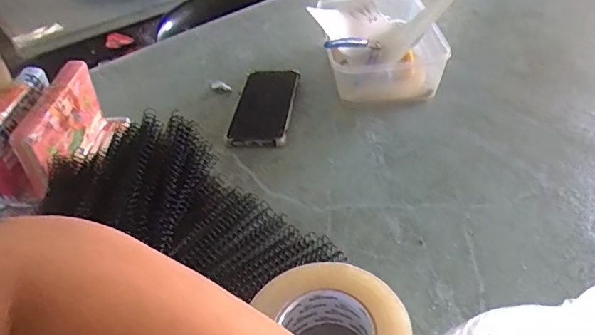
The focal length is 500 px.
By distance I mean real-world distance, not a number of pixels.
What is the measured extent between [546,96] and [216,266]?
1.639 feet

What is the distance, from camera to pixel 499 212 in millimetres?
528

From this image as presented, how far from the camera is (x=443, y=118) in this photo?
2.182ft

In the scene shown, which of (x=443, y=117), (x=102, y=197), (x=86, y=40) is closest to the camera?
(x=102, y=197)

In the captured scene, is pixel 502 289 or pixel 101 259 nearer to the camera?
pixel 101 259

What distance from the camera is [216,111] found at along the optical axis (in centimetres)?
75.6

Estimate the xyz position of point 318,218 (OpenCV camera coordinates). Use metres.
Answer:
(0.023, 0.055, 0.542)

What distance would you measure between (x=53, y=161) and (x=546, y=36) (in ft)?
2.489

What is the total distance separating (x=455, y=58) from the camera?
770mm

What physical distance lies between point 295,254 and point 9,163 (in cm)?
36.5

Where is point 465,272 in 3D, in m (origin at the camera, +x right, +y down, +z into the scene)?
(0.160, 0.100, 0.477)

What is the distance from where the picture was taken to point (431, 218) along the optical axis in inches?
20.90

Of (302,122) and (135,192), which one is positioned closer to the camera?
(135,192)

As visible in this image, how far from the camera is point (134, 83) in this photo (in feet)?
3.270

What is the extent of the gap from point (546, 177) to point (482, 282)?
168mm

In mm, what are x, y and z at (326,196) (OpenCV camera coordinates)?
(33, 33, 565)

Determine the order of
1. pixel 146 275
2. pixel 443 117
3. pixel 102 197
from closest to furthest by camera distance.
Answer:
pixel 146 275 → pixel 102 197 → pixel 443 117

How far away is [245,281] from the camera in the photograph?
483 millimetres

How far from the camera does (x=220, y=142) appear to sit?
675 mm

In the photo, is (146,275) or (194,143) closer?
(146,275)

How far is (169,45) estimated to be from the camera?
99.0 centimetres

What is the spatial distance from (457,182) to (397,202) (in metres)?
0.079

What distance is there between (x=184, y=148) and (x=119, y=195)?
7.9 centimetres
